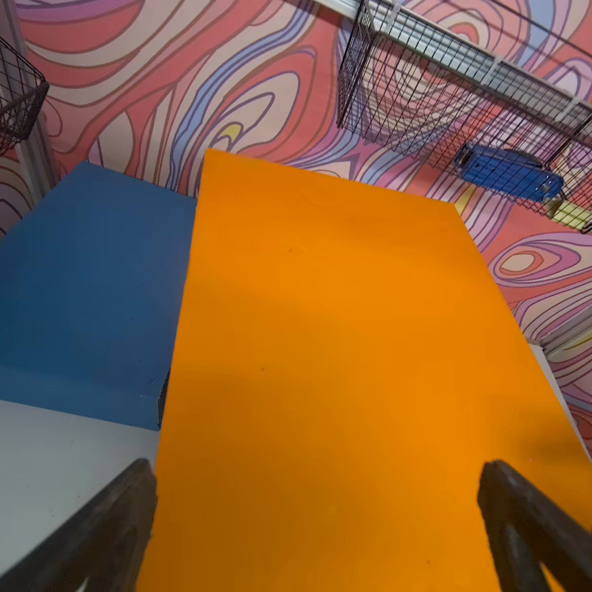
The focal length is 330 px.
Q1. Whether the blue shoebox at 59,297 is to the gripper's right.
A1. nope

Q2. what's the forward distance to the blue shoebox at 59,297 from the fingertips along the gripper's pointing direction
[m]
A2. approx. 0.29 meters

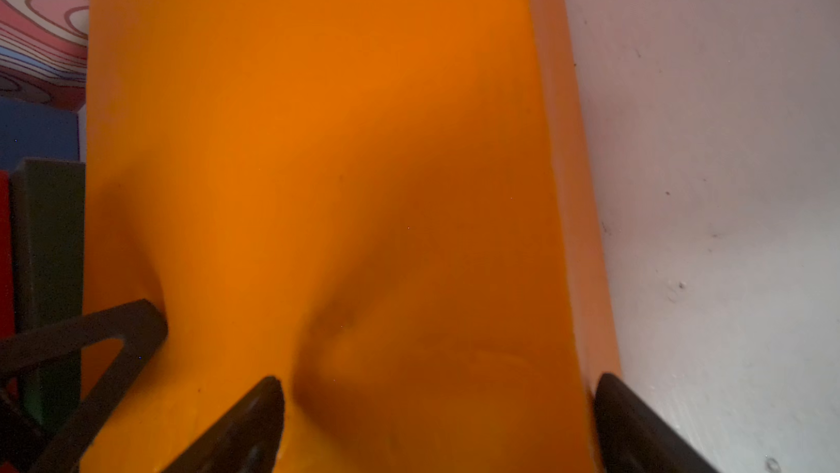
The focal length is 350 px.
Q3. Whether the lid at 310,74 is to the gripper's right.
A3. nope

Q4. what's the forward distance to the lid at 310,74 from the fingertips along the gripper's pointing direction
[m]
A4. approx. 0.05 meters

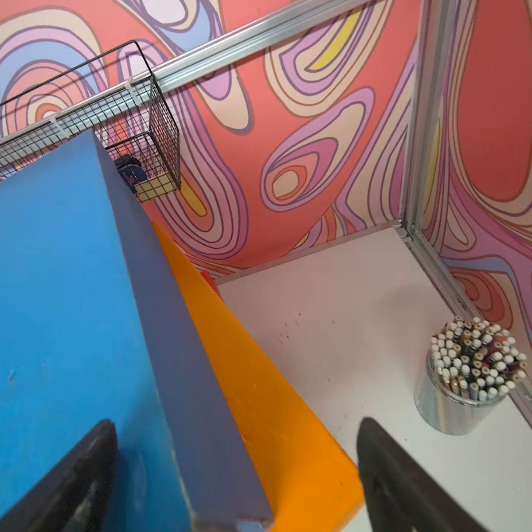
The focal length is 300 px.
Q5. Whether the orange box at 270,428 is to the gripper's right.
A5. yep

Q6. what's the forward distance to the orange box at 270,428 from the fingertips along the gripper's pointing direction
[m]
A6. approx. 0.07 meters

